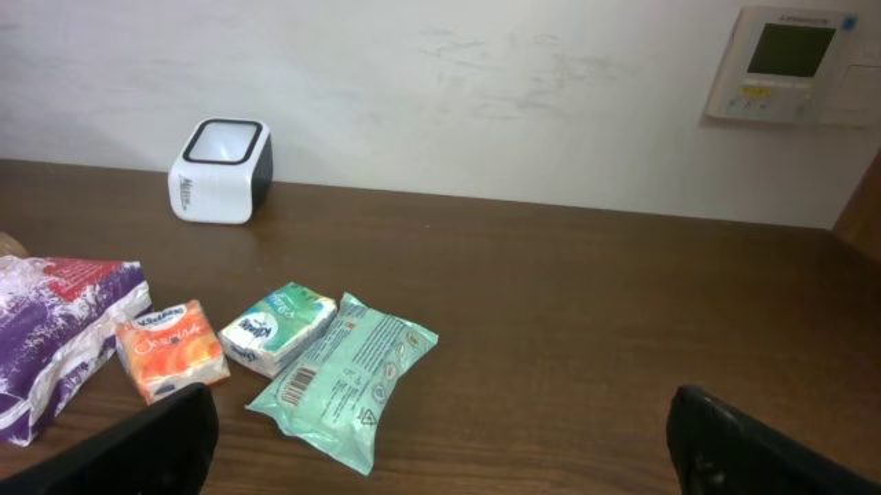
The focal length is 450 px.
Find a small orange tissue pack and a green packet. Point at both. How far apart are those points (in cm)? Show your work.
Small orange tissue pack: at (172, 358), depth ≈ 29.1 cm
Green packet: at (325, 398), depth ≈ 26.2 cm
Gap in the image plane ≈ 10.9 cm
Depth gap = 29.1 - 26.2 = 2.9 cm
Total distance = √(gap in the image plane² + depth gap²) = √(10.9² + 2.9²) = 11.3 cm
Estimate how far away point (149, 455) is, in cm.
7.5
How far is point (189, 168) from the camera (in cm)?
48.4
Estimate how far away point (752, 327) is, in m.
0.413
